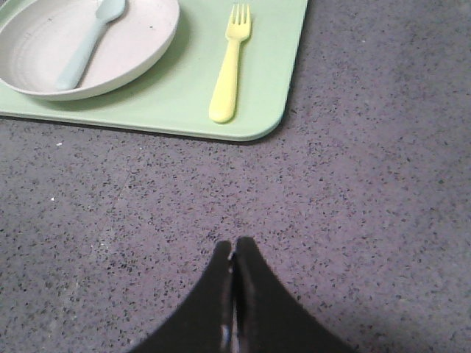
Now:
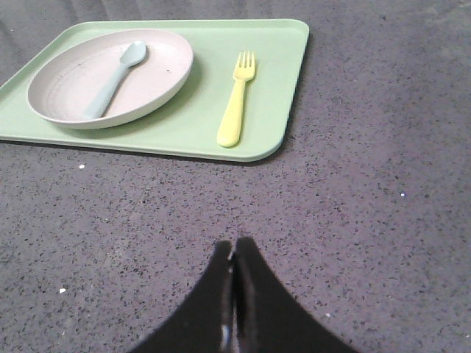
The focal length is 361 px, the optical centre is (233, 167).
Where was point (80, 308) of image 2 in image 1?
[65, 309]
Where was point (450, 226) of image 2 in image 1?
[466, 217]
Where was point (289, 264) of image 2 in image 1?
[291, 260]
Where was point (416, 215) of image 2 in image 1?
[429, 204]
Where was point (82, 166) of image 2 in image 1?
[59, 144]
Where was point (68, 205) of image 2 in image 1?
[46, 190]
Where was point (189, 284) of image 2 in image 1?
[182, 283]
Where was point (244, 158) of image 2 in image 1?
[240, 137]
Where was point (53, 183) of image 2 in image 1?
[28, 164]
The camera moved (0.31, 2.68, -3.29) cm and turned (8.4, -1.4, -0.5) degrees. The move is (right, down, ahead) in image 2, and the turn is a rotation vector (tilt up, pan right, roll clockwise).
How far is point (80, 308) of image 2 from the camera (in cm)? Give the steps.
Match in image 1: (65, 309)
Lens distortion: small
With the camera's turn undone = (65, 309) rotated by (-8.4, 1.4, 0.5) degrees = (62, 371)
Parallax in y = 371 - 308 = 63 px
Pixels from centre = 371 - 167 = 204 px
Depth = (focal length * move down - pixels from centre * move ahead) / parallax = (361 * 2.68 - 204 * (-3.29)) / 63 = (967.48 - (-671.16)) / 63 = 1638.64 / 63 = 26.0 cm
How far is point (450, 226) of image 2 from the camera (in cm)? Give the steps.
Match in image 1: (466, 217)
Lens distortion: small
With the camera's turn undone = (466, 217) rotated by (-8.4, 1.4, 0.5) degrees = (486, 276)
Parallax in y = 276 - 226 = 50 px
Pixels from centre = 276 - 167 = 109 px
Depth = (focal length * move down - pixels from centre * move ahead) / parallax = (361 * 2.68 - 109 * (-3.29)) / 50 = (967.48 - (-358.61)) / 50 = 1326.09 / 50 = 26.5 cm
